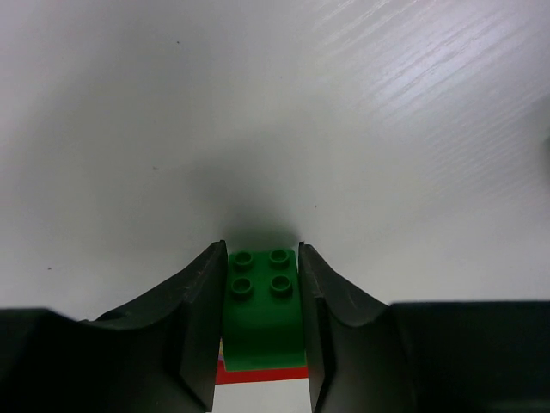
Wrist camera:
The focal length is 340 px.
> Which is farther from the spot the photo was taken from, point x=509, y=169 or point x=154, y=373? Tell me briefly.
Point x=509, y=169 is more distant.
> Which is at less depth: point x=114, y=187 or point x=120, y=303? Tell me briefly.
Should be point x=114, y=187.
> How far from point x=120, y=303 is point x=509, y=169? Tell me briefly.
Close to 192 millimeters.
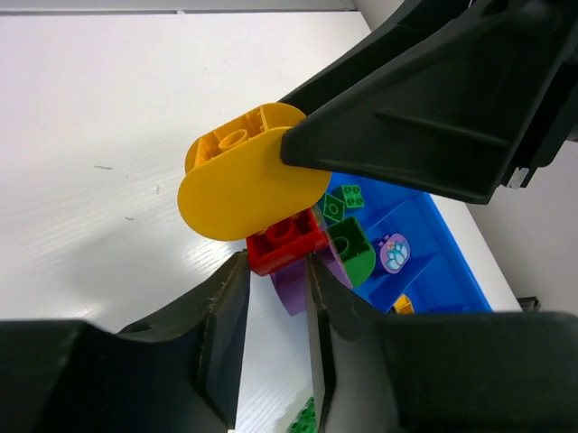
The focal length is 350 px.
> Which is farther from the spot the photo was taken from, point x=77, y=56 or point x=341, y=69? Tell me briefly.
Point x=77, y=56 is more distant.
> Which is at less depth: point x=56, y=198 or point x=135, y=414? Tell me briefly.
Should be point x=135, y=414.
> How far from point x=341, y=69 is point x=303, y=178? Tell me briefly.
Close to 55 millimeters.
